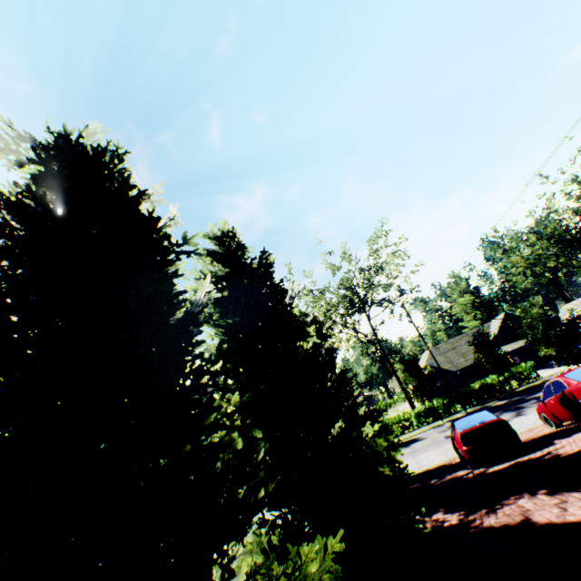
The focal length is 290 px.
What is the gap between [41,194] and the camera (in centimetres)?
323

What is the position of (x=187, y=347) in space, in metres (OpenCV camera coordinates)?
(-1.12, 0.62, 3.15)

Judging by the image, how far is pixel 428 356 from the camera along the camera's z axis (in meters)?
45.2

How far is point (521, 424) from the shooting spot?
56.5 feet

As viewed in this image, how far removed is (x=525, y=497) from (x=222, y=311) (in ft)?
27.3

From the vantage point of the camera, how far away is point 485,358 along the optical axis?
28000mm

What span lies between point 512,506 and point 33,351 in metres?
8.60

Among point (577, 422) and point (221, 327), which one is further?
point (577, 422)

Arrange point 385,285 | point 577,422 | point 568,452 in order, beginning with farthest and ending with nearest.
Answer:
point 385,285, point 577,422, point 568,452

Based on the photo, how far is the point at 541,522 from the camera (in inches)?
203

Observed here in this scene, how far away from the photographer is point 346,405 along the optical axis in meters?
12.7

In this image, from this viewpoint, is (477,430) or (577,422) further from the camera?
(577,422)

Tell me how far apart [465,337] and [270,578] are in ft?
164

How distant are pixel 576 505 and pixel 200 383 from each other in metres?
7.02

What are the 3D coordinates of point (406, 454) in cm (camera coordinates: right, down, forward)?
(877, 1241, 2200)

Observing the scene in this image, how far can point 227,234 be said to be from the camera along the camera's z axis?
1033 centimetres

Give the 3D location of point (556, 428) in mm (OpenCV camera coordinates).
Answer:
(10619, 5500, 11617)

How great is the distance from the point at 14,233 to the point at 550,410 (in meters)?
16.5

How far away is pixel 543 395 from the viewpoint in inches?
460

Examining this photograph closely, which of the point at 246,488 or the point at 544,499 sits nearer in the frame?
the point at 246,488

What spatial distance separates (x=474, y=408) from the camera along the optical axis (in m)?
28.2

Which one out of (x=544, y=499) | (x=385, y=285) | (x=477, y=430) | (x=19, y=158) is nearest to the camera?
(x=19, y=158)

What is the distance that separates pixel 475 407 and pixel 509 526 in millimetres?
27918
